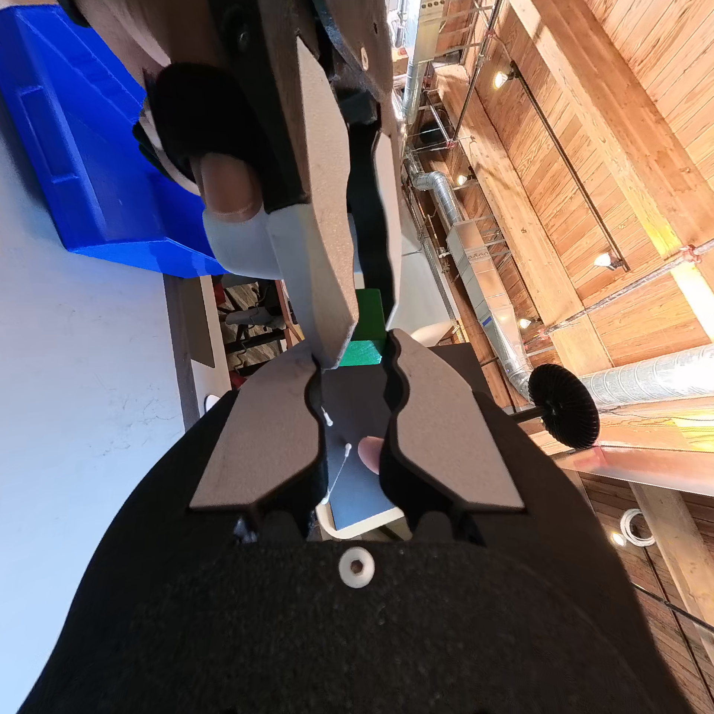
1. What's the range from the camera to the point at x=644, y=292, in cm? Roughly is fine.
242 centimeters
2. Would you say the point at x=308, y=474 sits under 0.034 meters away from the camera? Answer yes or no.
no
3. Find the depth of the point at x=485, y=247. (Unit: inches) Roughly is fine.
135 inches
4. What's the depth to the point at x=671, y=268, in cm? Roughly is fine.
171 centimeters
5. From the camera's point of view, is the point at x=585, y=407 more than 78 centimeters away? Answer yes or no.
yes
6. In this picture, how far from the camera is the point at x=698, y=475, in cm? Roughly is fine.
153 centimeters
